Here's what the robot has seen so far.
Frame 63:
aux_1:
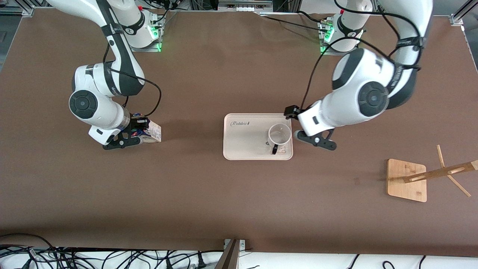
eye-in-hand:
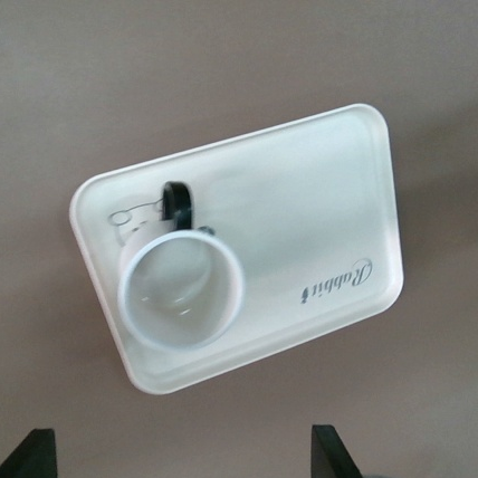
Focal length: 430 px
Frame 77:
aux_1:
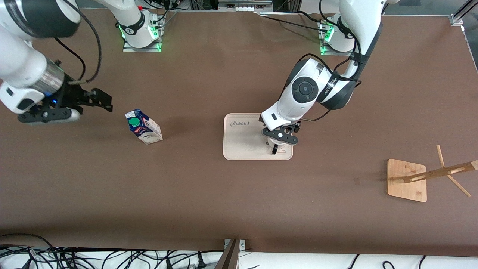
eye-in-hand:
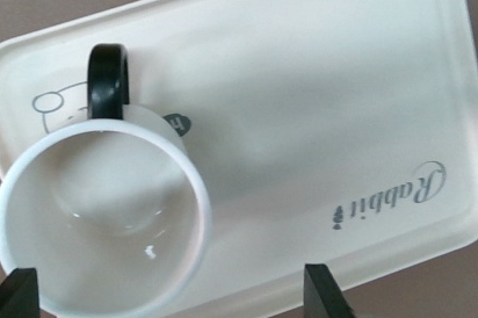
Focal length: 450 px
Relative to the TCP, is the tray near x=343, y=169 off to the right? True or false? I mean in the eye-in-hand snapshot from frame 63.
true
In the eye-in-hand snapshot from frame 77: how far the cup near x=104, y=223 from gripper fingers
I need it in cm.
13.3
